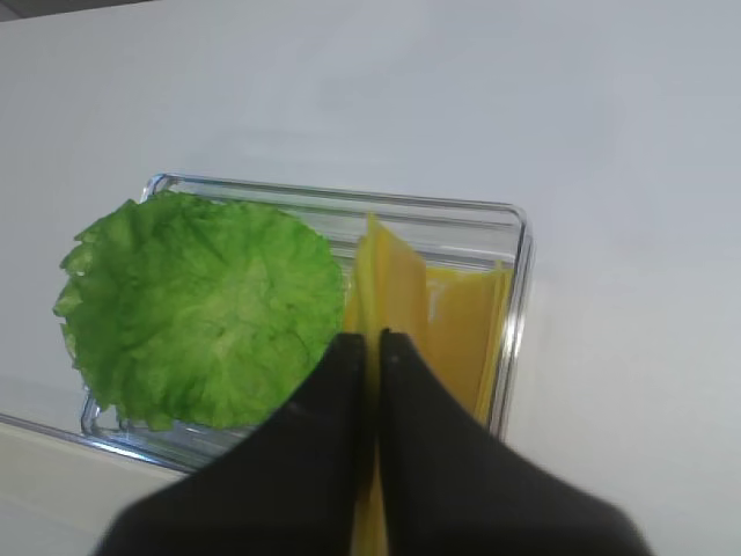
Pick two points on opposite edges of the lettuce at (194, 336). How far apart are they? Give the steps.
Real size ≈ 11.1 cm
Endpoints: (183, 420), (212, 203)
Apparent size = √((212 − 183)² + (420 − 203)²) = 219 px
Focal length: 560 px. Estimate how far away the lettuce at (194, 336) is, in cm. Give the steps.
Depth = focal length × real size ÷ apparent size = 560 × 11.1 ÷ 219 = 28.4 cm
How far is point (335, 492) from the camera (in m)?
0.061
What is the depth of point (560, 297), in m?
0.277
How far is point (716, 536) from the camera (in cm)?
23.2
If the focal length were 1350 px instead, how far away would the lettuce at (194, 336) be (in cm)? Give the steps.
Depth = focal length × real size ÷ apparent size = 1350 × 11.1 ÷ 219 = 68.4 cm
